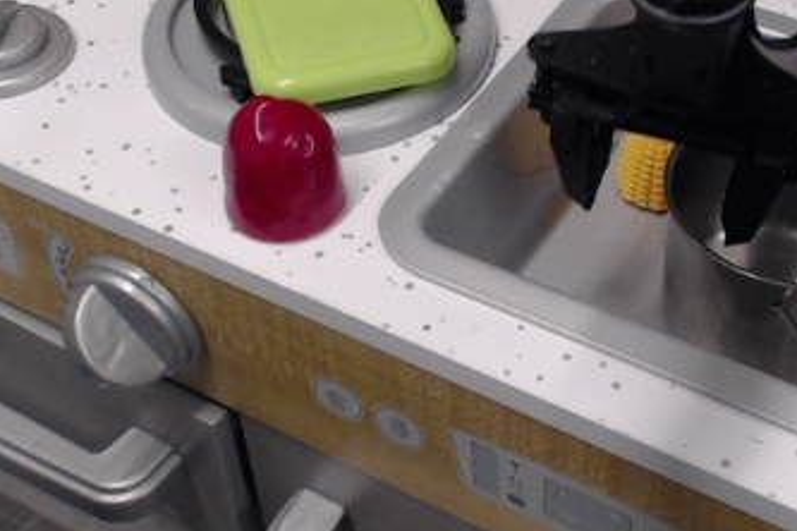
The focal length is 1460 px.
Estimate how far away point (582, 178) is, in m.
0.514
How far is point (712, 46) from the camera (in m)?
0.449
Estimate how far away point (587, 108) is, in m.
0.494
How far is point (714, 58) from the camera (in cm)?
45.3
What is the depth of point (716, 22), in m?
0.433
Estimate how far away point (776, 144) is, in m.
0.480
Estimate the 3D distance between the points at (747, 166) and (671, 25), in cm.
6.8
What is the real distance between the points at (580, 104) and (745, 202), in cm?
6.6
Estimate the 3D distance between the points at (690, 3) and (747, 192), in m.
0.083
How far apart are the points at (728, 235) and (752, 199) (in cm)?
2.5
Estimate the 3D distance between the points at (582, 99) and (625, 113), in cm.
1.6
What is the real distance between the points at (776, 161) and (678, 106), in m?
0.038
